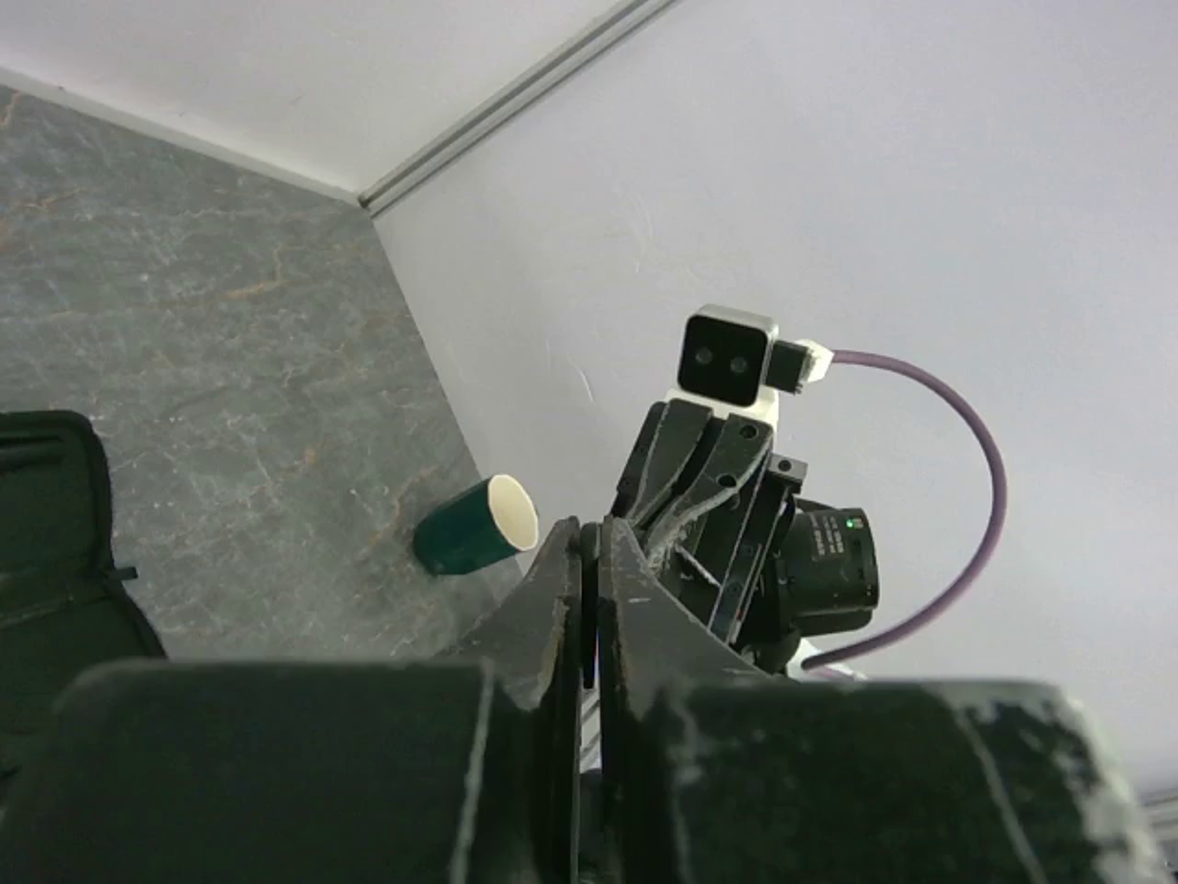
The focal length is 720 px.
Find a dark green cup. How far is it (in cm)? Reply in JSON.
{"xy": [488, 523], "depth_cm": 69.9}
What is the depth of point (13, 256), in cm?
50.9
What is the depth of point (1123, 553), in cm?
72.5
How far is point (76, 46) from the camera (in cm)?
59.3
